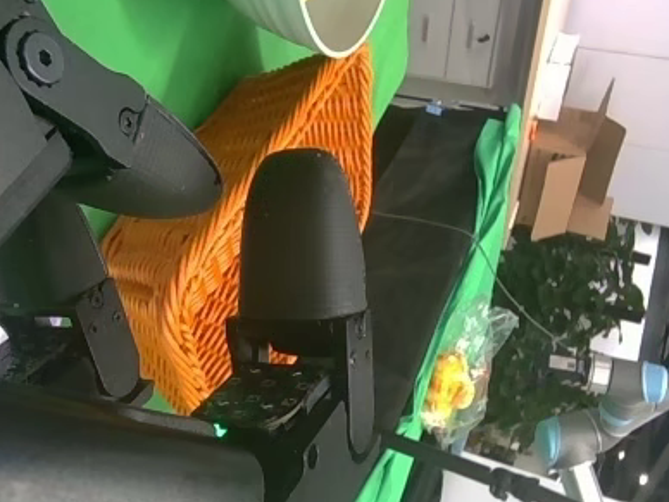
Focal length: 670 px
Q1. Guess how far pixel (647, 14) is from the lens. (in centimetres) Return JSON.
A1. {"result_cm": 222.7}

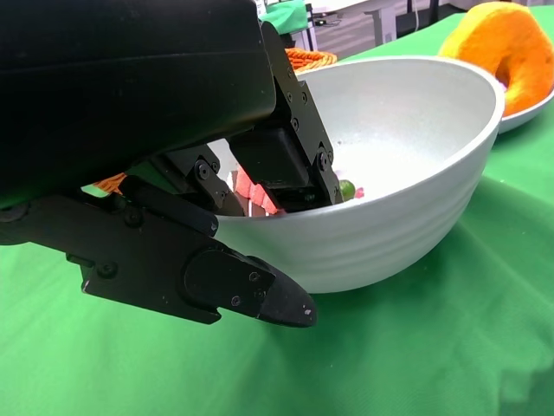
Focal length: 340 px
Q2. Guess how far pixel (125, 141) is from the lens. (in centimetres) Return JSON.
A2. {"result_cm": 6.9}

